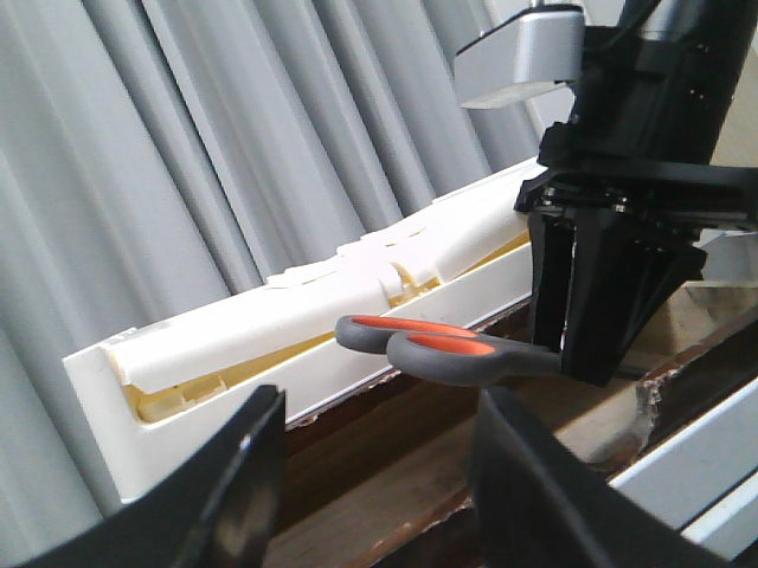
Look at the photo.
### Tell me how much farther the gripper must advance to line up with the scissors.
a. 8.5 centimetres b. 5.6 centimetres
a. 8.5 centimetres

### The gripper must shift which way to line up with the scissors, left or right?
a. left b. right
b. right

